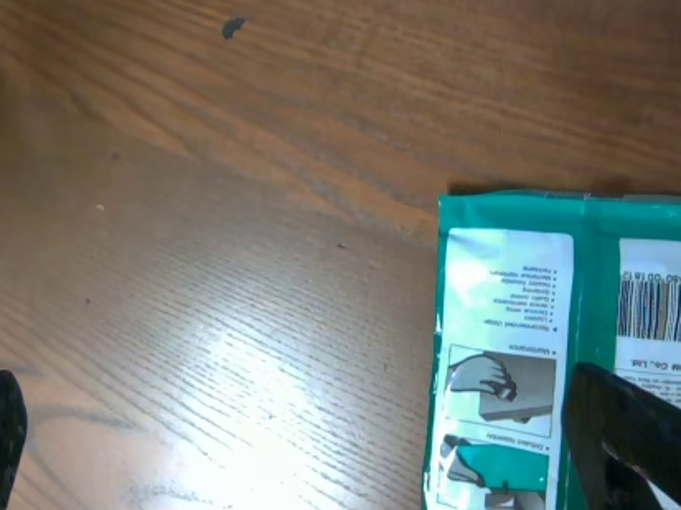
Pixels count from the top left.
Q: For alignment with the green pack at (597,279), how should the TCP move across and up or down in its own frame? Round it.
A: Right: 15 cm, then down: 6 cm.
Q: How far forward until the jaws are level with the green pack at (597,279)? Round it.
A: 15 cm.
